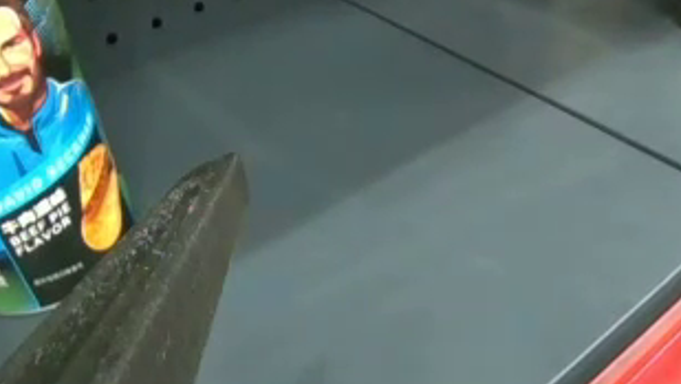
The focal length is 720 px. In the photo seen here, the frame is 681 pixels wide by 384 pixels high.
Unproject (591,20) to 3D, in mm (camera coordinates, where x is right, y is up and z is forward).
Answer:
(135, 93, 378)

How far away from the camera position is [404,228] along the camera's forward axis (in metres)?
0.262

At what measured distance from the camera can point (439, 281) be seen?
23.9 cm

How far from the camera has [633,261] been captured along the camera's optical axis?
0.236m

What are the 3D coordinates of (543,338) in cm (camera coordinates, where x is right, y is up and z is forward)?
(6.2, -4.5, 21.5)

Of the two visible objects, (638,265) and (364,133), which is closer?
(638,265)

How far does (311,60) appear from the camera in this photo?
1.233 ft

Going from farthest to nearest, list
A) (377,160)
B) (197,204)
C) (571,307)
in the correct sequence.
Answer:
(377,160) → (571,307) → (197,204)

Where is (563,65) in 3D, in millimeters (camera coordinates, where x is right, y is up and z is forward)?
(109, 63, 345)

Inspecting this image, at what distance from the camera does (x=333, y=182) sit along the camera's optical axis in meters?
0.288

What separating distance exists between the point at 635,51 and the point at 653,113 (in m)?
0.057

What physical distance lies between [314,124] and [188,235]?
0.733 ft

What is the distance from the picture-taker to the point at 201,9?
1.365ft

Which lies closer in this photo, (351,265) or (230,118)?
(351,265)

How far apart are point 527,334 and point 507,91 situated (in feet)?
0.477

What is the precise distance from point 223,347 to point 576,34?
249 millimetres

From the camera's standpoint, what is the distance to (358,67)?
14.32 inches

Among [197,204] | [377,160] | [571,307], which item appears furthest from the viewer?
[377,160]

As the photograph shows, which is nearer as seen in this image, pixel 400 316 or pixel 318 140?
pixel 400 316

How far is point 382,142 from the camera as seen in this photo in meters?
0.308

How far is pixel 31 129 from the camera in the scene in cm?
24.2

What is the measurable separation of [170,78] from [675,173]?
24.9 centimetres

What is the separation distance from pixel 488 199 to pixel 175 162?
0.134 m
